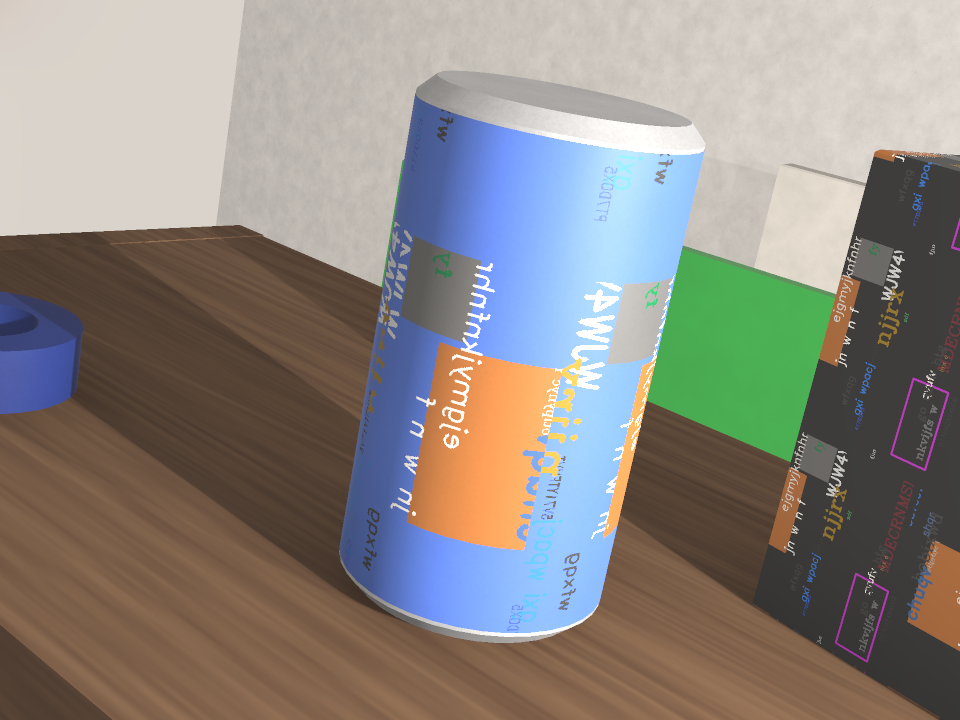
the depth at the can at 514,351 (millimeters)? The can at 514,351 sits about 288 millimetres away.
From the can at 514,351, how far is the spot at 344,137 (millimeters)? It's about 4846 millimetres.
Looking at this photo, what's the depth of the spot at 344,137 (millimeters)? Roughly 5036 millimetres from the viewpoint.
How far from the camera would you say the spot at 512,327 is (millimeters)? The camera is 286 millimetres from the spot at 512,327.
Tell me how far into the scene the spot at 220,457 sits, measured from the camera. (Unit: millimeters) About 386 millimetres.
